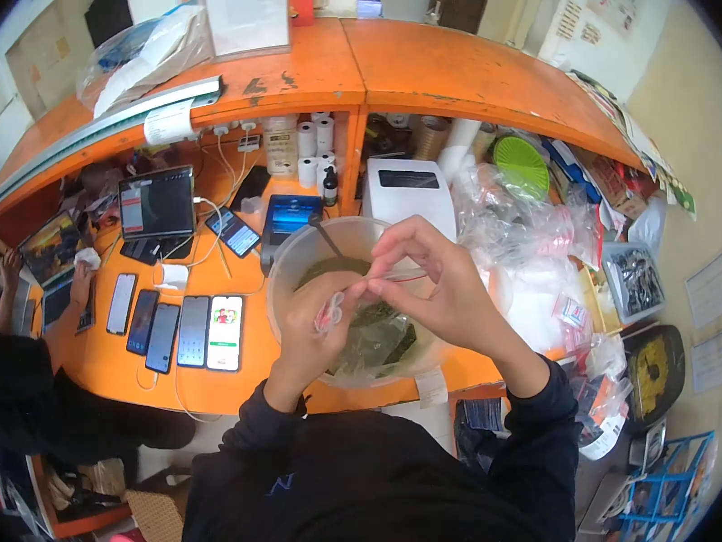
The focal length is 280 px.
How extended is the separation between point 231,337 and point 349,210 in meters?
0.374

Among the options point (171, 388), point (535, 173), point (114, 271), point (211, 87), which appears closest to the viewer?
point (211, 87)

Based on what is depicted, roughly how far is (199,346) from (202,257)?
220 mm

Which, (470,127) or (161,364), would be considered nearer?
(161,364)

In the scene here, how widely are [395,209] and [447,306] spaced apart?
1.176ft

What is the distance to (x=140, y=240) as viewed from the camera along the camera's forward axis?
582mm

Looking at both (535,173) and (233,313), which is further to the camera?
(535,173)

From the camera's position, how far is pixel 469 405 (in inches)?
41.17

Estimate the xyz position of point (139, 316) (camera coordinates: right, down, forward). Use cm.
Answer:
(-53.5, 11.2, 51.3)

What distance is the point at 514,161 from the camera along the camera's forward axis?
775 millimetres

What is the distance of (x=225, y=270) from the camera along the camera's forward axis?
1.950 feet

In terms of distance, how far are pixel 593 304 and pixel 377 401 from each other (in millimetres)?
654

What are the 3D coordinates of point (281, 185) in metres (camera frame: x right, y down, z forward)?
(-0.213, -0.231, 0.706)

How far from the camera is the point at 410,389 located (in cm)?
52.3

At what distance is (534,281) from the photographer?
608 mm

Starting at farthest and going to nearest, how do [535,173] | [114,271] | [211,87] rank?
[535,173], [114,271], [211,87]

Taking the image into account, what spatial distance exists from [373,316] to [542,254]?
639mm

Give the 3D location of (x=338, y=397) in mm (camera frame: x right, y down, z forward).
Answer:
(-42, 242, 494)

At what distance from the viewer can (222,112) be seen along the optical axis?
0.983ft

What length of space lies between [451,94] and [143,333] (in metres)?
0.789

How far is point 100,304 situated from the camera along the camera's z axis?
507mm

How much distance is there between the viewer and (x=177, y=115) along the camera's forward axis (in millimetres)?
279

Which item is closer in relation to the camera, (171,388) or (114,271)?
(171,388)
